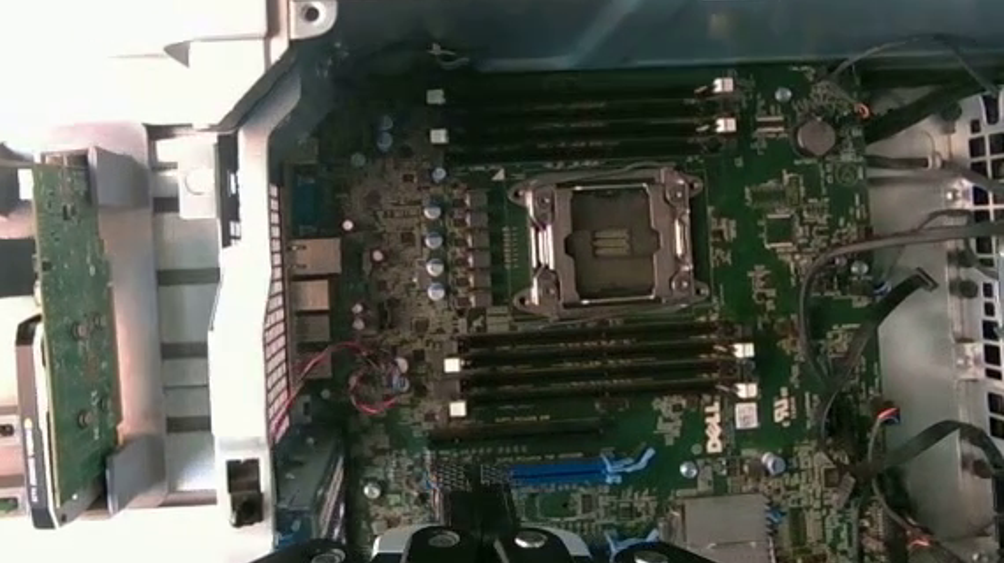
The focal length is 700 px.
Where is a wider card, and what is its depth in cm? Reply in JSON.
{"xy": [74, 317], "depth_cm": 31.5}
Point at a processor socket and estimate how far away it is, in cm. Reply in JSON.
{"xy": [608, 243], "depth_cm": 36.1}
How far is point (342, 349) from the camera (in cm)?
35.2
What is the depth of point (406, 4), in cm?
23.0
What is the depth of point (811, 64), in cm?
37.0
